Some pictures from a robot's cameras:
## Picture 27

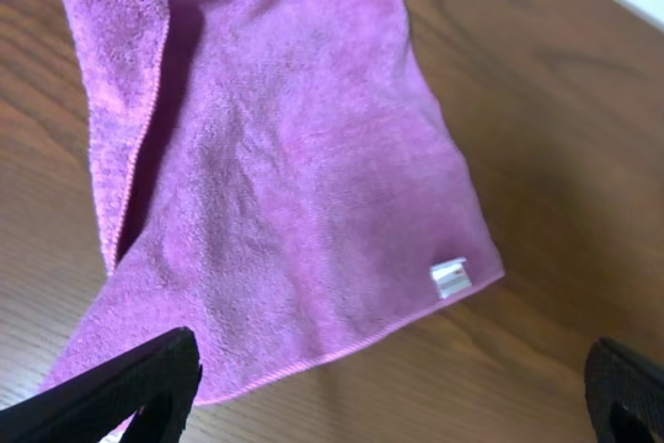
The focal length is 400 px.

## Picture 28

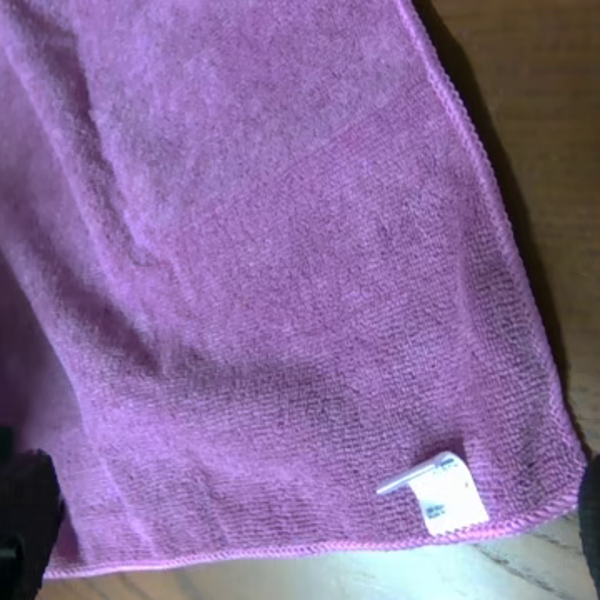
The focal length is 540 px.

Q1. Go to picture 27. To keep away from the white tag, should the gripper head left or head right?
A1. left

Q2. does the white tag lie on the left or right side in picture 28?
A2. right

